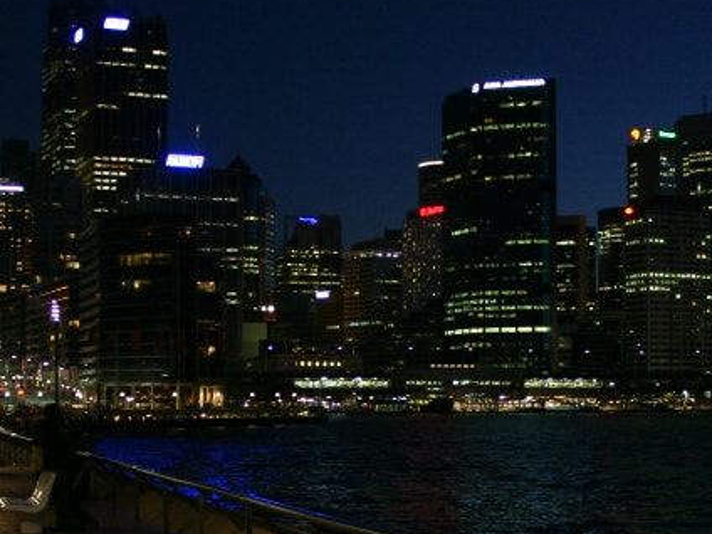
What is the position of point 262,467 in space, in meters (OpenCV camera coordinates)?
(-5.08, 10.96, 79.13)

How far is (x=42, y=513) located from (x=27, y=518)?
217 mm

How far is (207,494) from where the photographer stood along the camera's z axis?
53.4ft

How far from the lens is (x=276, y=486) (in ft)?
199

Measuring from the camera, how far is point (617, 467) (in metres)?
73.9

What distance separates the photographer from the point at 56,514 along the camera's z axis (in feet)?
62.1

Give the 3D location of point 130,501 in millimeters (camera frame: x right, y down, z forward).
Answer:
(-3595, 3739, 23170)

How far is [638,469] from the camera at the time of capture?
7187cm

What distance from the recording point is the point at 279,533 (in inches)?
575

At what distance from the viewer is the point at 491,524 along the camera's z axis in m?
40.8

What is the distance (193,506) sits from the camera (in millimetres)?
19068

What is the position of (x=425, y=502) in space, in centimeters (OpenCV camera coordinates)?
(241, 818, 4996)

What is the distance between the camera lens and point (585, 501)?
162ft
